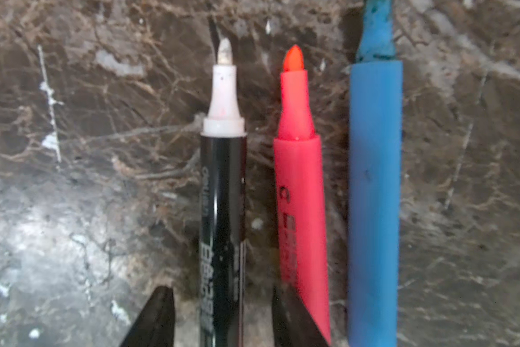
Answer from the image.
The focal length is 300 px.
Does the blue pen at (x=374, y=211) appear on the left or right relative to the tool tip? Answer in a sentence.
In this image, the blue pen at (x=374, y=211) sits on the gripper's right.
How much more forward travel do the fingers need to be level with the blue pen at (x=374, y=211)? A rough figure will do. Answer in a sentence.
The axial distance from the jaws to the blue pen at (x=374, y=211) is 1 centimeter.
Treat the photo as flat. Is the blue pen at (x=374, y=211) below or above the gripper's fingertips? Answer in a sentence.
In the photo, the blue pen at (x=374, y=211) is above the gripper's fingertips.
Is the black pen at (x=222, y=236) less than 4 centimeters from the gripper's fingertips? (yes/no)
yes
